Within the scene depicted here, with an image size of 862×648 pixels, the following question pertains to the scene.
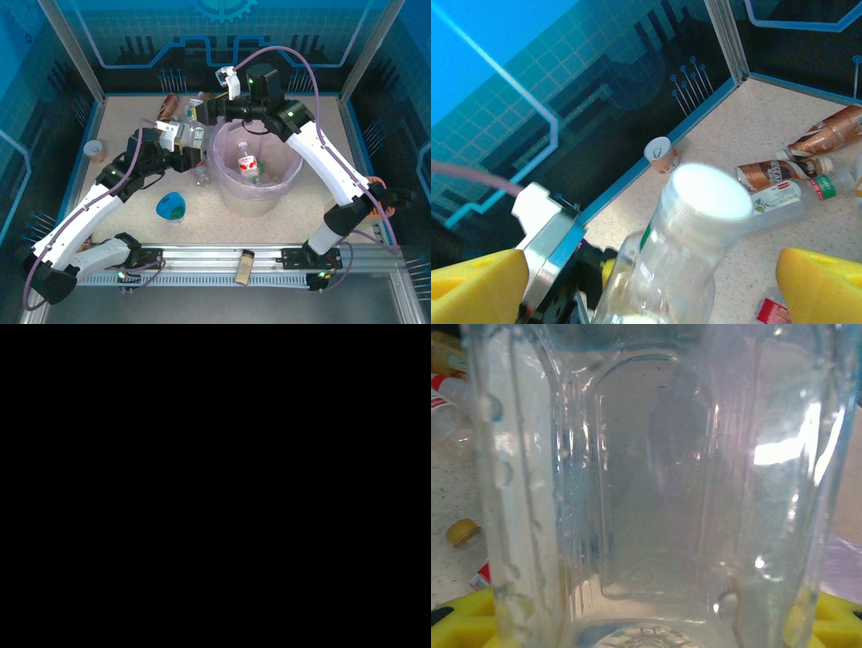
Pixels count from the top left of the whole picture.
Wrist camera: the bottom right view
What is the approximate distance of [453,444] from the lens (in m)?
0.335

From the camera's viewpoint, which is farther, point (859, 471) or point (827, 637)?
point (859, 471)

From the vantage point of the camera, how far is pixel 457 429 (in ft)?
1.095

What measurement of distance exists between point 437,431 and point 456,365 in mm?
124

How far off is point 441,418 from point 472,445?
0.046m

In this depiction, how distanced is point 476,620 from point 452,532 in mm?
286

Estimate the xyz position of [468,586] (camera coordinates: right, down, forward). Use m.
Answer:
(-0.204, 0.115, 0.297)

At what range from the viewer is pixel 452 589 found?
0.951 ft

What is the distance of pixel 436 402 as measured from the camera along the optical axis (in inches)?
12.72

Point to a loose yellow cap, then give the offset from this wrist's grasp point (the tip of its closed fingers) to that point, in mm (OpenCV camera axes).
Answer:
(463, 531), offset (-203, 16, 192)

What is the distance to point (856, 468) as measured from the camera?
11.88 inches

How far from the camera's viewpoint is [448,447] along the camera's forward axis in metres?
0.344

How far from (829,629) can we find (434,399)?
0.428 metres

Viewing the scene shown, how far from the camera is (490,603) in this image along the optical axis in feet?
0.216

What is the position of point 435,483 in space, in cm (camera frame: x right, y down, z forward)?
(-27.4, -0.3, 33.7)

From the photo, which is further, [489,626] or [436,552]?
[436,552]

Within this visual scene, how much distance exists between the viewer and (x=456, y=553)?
0.308m
